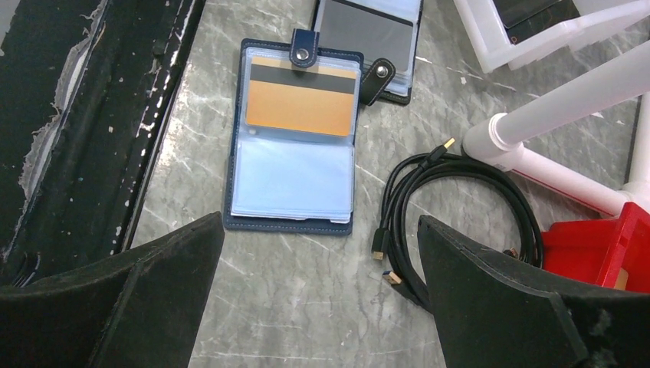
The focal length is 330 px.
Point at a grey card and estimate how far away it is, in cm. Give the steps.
Pixel: (362, 30)
Opposite edges: (321, 20), (410, 48)
Size in pixels = sqrt((410 - 321)**2 + (48 - 20)**2) = 93 px
Actual size ~ 8.6 cm
Depth = focal length * actual size / size in pixels = 330 * 8.6 / 93 = 30.5 cm
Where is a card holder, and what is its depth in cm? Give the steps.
Pixel: (290, 183)
Opposite edges: (287, 231), (300, 31)
Size in pixels = sqrt((300 - 287)**2 + (231 - 31)**2) = 200 px
Actual size ~ 16.0 cm
Depth = focal length * actual size / size in pixels = 330 * 16.0 / 200 = 26.4 cm
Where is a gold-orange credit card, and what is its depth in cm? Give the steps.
Pixel: (301, 99)
Opposite edges: (248, 90), (354, 103)
Size in pixels = sqrt((354 - 248)**2 + (103 - 90)**2) = 107 px
Actual size ~ 8.7 cm
Depth = focal length * actual size / size in pixels = 330 * 8.7 / 107 = 26.8 cm
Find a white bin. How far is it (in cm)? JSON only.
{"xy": [601, 17], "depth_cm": 28.2}
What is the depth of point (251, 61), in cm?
26.4
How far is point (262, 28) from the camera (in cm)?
29.7
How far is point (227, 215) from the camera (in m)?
0.258
